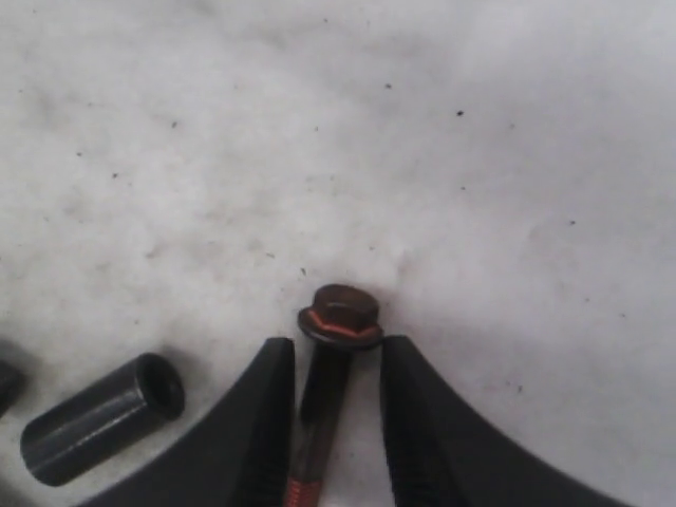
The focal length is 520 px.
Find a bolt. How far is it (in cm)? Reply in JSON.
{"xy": [338, 315], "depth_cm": 12.1}
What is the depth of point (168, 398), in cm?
12.8
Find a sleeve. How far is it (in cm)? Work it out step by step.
Position in the image: (100, 423)
Edges: (84, 390), (119, 450)
Size in pixels = sqrt((119 - 84)^2 + (450 - 390)^2) = 69 px
Physical size ≈ 1.7 cm
Depth = focal length * physical size / size in pixels = 520 * 1.7 / 69 = 12.8 cm
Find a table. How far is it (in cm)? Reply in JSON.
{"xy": [444, 147], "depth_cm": 12.7}
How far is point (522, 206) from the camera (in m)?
0.128
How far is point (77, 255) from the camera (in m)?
0.133
